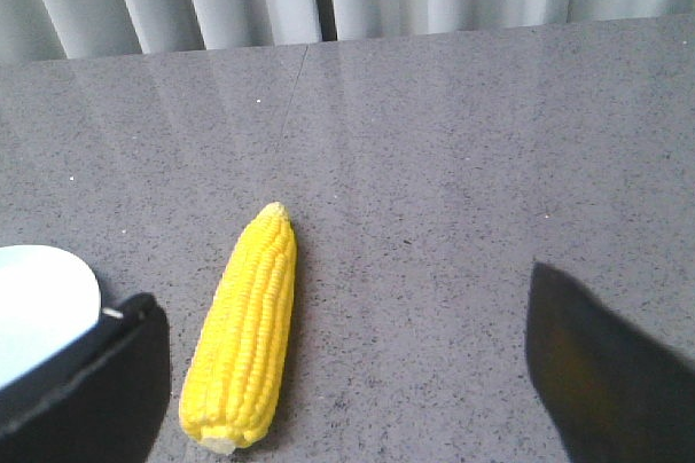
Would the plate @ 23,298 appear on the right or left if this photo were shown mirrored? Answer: right
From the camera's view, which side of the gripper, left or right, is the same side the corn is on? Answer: left
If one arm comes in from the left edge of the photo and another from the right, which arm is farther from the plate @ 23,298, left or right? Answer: right
